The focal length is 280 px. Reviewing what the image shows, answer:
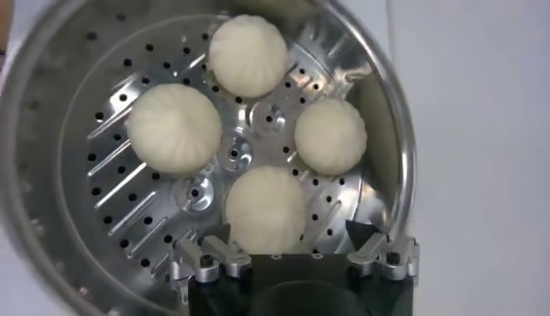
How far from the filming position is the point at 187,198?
25.0cm

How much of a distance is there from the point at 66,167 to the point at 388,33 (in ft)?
1.885

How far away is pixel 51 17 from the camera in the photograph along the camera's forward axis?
0.585 ft

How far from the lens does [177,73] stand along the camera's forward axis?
10.47 inches

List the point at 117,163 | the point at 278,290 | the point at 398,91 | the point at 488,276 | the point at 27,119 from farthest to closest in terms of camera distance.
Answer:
the point at 488,276, the point at 398,91, the point at 117,163, the point at 27,119, the point at 278,290

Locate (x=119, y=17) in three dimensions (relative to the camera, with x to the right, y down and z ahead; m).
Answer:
(-0.131, -0.121, 0.233)

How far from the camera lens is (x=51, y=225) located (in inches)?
7.47

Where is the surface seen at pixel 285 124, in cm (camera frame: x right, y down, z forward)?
(0.9, -4.0, 29.1)

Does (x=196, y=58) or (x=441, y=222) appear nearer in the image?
(x=196, y=58)

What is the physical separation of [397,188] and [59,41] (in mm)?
282

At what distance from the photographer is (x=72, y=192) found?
21.9 cm

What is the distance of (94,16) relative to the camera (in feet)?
0.681

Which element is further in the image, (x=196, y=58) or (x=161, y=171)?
(x=196, y=58)

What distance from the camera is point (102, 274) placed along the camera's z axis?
20.8cm

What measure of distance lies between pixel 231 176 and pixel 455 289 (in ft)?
1.177

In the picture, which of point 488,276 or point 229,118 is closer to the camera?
point 229,118

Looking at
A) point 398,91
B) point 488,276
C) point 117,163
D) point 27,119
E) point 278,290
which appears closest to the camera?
point 278,290

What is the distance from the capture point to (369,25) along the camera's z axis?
0.545 metres

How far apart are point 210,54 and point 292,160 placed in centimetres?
12.6

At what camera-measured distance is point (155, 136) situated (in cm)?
21.1

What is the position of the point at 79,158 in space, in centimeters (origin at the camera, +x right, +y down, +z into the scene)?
(-16.1, -0.4, 22.8)

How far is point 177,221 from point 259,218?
7.1 cm

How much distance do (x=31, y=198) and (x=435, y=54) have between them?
0.550m
